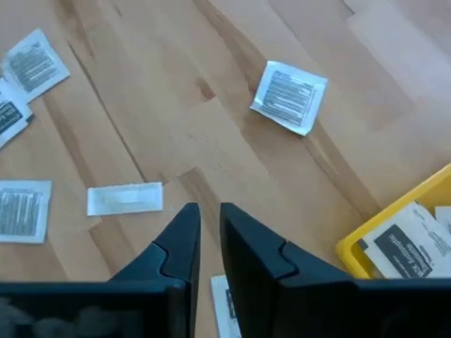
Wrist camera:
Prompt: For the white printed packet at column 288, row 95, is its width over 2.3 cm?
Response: yes

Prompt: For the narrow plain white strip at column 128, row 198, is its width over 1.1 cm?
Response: yes

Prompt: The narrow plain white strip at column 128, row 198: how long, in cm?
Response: 6.0 cm

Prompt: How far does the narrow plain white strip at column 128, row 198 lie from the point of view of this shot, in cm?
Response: 24.3 cm

